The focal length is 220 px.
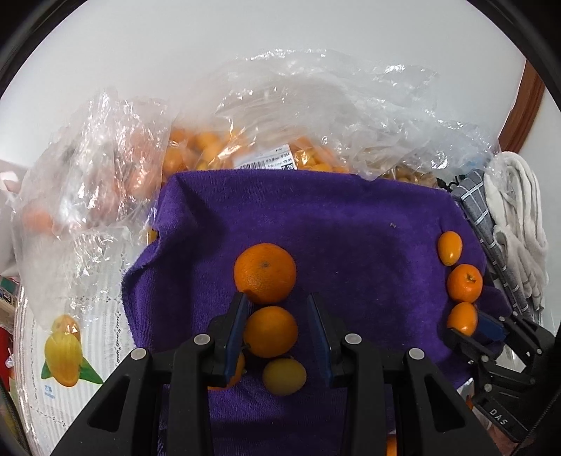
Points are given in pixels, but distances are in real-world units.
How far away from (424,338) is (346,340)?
0.130m

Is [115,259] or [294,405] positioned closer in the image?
[294,405]

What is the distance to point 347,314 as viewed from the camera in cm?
14.9

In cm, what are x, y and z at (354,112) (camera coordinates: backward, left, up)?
(-20.1, -8.8, 15.0)

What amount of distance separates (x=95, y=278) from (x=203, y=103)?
0.196 meters

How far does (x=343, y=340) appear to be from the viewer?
0.074 meters

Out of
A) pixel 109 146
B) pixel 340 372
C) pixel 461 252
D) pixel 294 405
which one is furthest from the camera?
pixel 461 252

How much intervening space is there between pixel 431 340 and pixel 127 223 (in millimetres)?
265

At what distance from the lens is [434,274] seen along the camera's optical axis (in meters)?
0.180

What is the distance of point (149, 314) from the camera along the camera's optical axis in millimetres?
102

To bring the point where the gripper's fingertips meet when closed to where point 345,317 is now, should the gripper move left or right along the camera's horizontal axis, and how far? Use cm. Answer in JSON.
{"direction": "right", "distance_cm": 5.1}

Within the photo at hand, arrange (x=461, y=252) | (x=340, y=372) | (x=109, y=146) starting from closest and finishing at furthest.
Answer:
(x=340, y=372)
(x=109, y=146)
(x=461, y=252)

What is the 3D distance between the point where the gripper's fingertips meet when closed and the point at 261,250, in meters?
0.033

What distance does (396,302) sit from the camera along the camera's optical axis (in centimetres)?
16.0

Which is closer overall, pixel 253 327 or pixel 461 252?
pixel 253 327

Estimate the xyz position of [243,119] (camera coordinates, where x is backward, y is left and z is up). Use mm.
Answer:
(-175, 31, 115)

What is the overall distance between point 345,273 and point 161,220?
0.143m

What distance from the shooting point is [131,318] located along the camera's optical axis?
104 millimetres

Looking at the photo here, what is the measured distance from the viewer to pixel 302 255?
0.173m

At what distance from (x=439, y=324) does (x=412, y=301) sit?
41 millimetres

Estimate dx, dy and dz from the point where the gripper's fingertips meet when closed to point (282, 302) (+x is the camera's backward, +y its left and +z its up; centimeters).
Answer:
(-1.8, -0.4, -0.7)

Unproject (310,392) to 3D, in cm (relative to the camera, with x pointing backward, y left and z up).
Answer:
(-11.6, -2.2, -9.7)

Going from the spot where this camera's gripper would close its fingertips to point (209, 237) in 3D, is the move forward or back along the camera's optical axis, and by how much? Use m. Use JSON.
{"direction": "forward", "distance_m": 0.037}

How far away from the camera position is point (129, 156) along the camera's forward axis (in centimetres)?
14.5

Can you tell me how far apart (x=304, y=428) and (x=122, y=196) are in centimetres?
22.2

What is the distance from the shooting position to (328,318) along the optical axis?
9.0 cm

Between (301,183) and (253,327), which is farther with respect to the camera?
(301,183)
